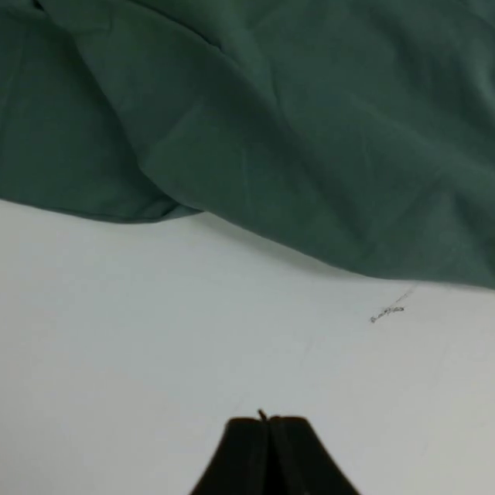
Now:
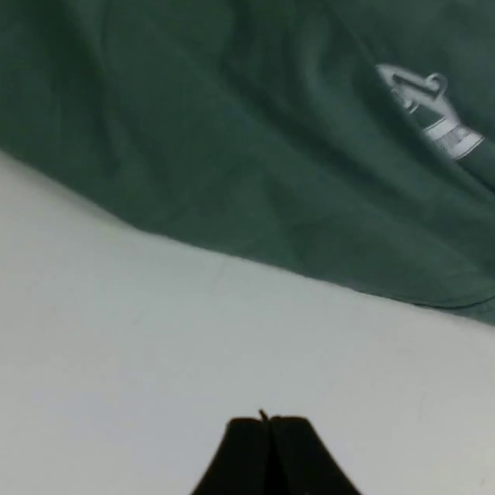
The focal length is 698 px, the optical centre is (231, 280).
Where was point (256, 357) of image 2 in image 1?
[349, 430]
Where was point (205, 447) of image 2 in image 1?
on the gripper
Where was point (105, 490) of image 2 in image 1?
out of view
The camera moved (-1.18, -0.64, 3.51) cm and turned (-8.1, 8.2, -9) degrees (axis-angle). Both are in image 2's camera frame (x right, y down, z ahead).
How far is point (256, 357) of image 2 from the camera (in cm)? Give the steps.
Match in image 1: (349, 430)
Lens distortion: small
With the camera's turn undone = (349, 430) rotated by (8.1, -8.2, 9) degrees = (230, 337)
Parallax in x = 230 - 256 = -26 px
Pixels from centre = 230 - 231 = -1 px
Depth = (focal length · move right - pixels from centre · move ahead) / parallax = (698 · (-1.18) - (-1) · 3.51) / (-26) = (-823.64 - (-3.51)) / (-26) = -820.13 / (-26) = 31.5 cm
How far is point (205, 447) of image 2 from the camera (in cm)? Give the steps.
Match in image 1: it moves with the camera, so can't triangulate
Depth by eye ≈ 10.4 cm
